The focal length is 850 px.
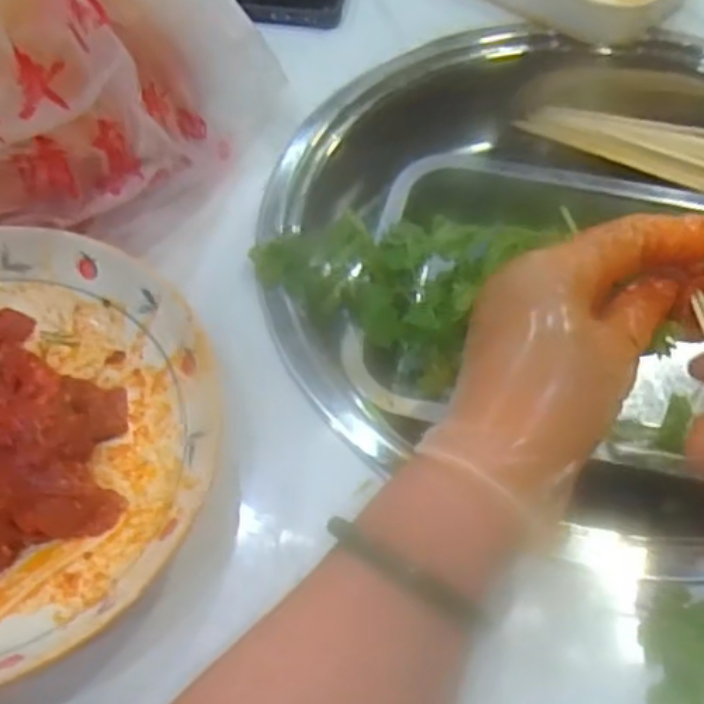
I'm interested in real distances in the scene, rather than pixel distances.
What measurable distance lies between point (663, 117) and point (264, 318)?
0.332 m

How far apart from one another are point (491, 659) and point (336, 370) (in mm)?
163

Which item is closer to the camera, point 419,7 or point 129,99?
point 129,99

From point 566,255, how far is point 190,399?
0.176 metres

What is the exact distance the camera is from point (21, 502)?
348 mm

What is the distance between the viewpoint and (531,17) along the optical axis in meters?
0.602

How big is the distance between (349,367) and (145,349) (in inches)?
4.09

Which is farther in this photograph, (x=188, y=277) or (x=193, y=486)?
(x=188, y=277)

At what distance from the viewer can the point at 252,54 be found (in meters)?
0.506

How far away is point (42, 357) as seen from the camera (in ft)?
1.378

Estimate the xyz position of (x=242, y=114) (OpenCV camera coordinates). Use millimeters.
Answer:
(-66, -140, 511)

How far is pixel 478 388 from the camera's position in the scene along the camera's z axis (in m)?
0.345

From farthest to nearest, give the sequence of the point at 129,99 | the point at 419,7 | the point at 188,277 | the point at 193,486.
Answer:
the point at 419,7
the point at 188,277
the point at 129,99
the point at 193,486

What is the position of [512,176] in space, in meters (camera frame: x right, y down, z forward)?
(0.097, -0.106, 0.531)

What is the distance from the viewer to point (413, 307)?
1.520 ft

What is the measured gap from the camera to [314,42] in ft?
1.947

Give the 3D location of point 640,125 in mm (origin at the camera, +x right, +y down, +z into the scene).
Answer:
(192, -151, 589)

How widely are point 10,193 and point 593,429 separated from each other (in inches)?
11.95

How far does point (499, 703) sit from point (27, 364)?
0.261m

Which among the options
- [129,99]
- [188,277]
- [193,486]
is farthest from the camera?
[188,277]

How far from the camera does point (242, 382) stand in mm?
429

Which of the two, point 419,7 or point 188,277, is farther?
point 419,7

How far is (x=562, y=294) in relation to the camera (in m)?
0.345
